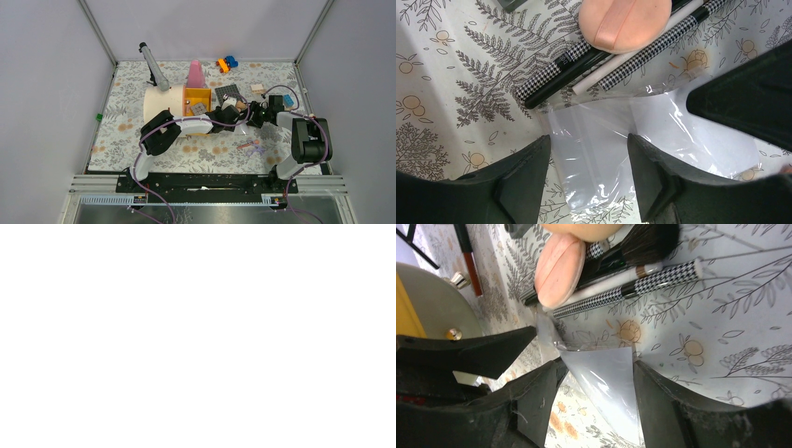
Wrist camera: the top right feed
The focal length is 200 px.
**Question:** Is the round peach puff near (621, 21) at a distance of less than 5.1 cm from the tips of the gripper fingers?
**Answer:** no

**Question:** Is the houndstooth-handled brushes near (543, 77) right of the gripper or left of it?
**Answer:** left

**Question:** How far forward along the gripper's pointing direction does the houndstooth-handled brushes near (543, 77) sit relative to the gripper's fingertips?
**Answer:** 2.8 cm

